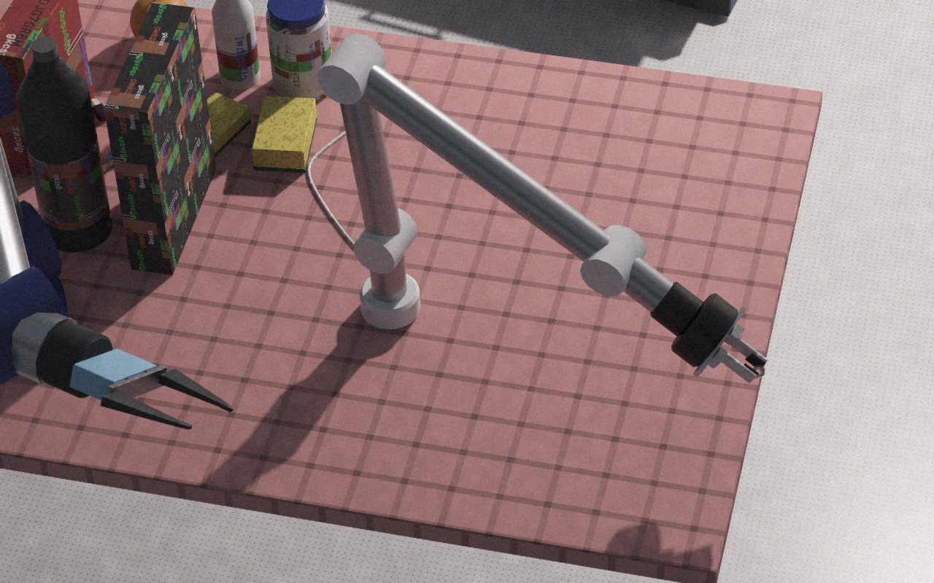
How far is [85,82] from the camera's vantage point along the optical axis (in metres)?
3.36

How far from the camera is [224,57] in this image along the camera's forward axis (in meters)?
3.66

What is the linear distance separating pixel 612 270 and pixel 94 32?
1004mm

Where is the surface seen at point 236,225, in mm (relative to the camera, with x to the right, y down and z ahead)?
(-294, -84, 3518)

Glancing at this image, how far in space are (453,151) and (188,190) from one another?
486 millimetres

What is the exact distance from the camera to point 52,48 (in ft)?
10.80

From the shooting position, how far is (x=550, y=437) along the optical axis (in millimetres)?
3255

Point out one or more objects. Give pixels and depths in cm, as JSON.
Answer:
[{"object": "plug", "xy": [98, 109], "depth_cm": 365.7}, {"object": "jar", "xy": [298, 46], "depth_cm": 359.6}]

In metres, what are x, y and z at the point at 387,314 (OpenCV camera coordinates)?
(-0.097, 0.028, 3.359)

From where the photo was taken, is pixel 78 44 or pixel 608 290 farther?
pixel 78 44

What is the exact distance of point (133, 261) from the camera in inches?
136.04

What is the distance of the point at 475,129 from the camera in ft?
11.91

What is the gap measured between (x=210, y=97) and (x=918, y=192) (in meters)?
1.56

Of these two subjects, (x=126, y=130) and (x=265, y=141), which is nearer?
(x=126, y=130)

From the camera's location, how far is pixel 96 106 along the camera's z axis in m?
3.66

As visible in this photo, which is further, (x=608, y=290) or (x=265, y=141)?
(x=265, y=141)

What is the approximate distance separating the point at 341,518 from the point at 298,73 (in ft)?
2.31

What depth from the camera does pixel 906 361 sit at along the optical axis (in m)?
4.46
